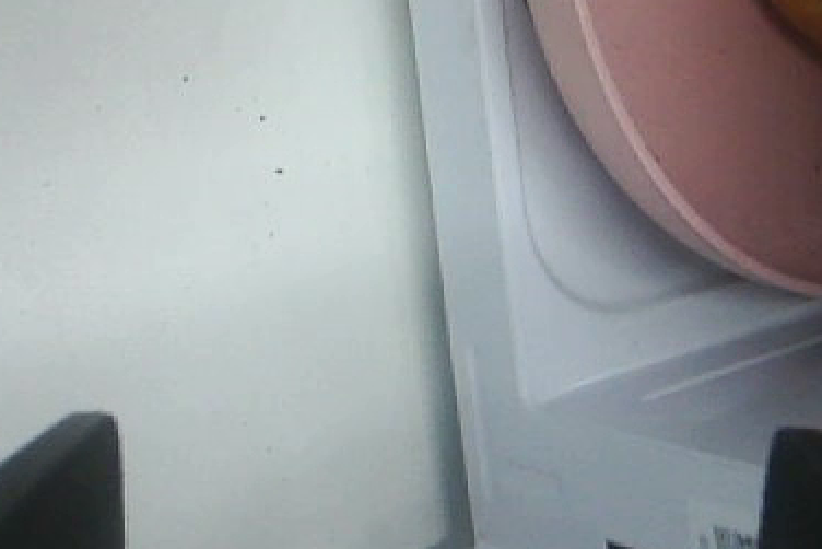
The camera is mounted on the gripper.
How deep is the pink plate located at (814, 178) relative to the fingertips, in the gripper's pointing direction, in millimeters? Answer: Around 175 millimeters forward.
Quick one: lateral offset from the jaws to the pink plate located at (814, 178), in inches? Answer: My estimate is 3.9 inches to the right.
